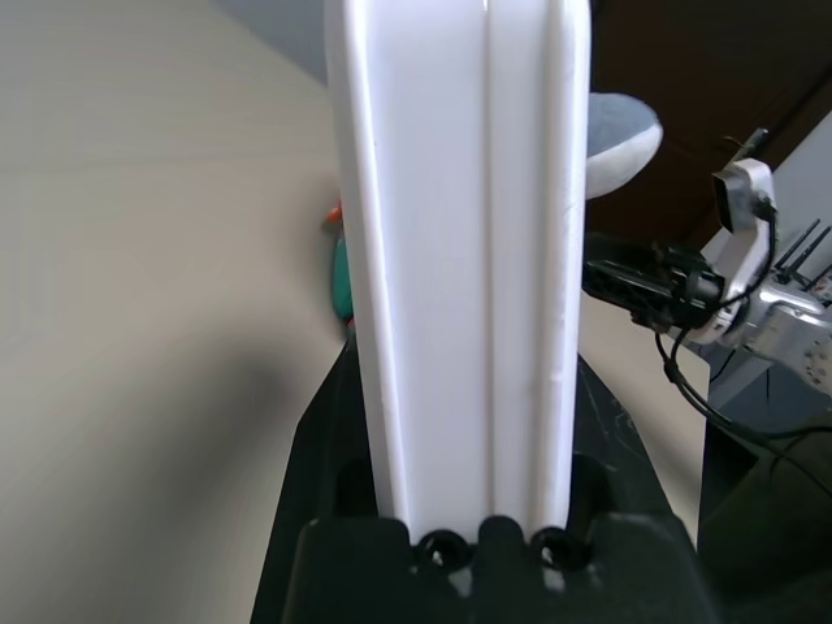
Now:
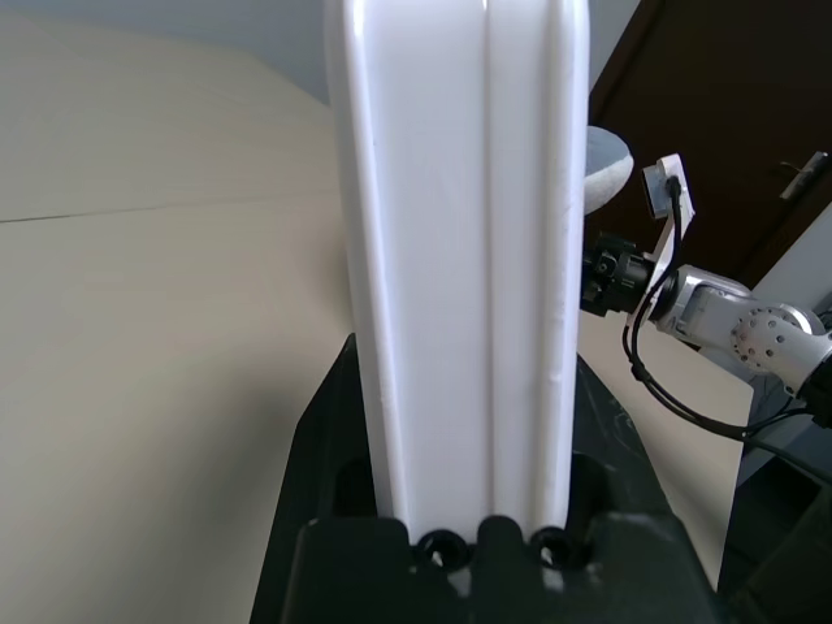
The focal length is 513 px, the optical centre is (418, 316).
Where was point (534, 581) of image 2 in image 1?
on the gripper
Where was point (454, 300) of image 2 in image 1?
moved
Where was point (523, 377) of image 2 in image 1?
moved
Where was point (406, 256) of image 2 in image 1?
moved
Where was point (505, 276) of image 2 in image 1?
moved
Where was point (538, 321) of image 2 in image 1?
moved
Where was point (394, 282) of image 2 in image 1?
moved
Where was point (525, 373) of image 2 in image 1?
moved
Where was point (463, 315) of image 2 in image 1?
moved
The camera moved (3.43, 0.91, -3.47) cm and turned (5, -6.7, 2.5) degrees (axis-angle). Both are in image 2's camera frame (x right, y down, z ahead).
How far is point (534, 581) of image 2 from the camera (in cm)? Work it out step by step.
Match in image 1: it moves with the camera, so can't triangulate
Depth by eye ≈ 5.5 cm
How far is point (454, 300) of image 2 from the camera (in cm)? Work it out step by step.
Match in image 1: it moved, so can't triangulate
Depth by eye ≈ 6.1 cm
